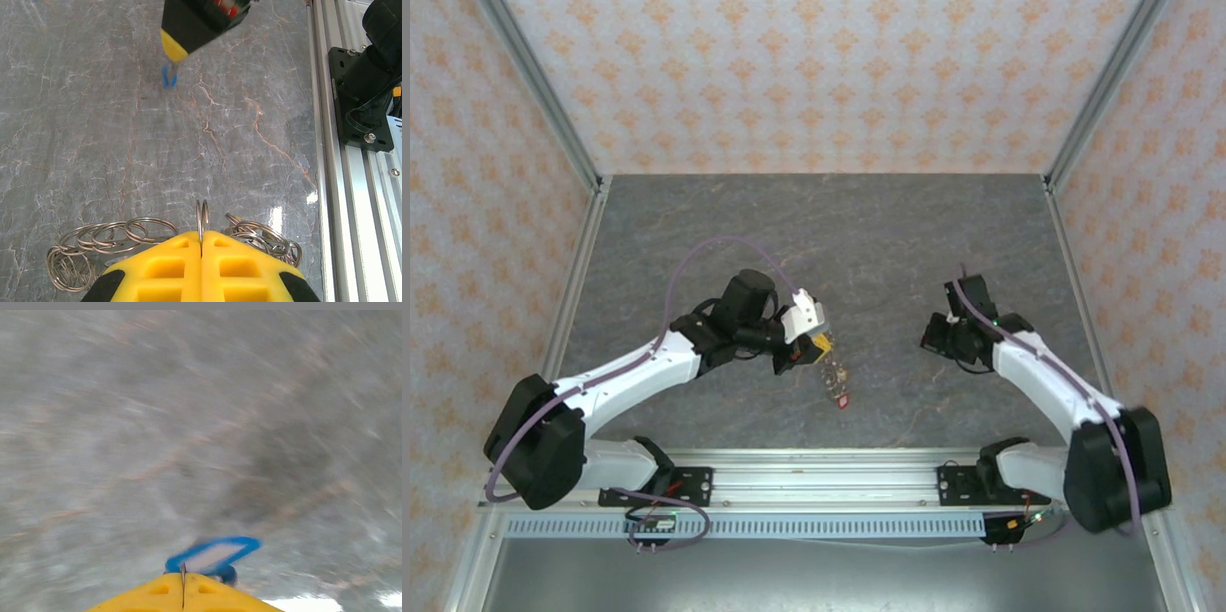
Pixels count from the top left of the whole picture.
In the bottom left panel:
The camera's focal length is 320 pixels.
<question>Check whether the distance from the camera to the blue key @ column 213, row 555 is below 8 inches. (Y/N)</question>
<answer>Y</answer>
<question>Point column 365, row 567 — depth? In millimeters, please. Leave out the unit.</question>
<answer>135</answer>
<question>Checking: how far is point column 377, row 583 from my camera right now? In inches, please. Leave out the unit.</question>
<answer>5.3</answer>
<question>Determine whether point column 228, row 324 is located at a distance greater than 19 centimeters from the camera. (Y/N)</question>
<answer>N</answer>
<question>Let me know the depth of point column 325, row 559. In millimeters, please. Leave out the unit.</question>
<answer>139</answer>
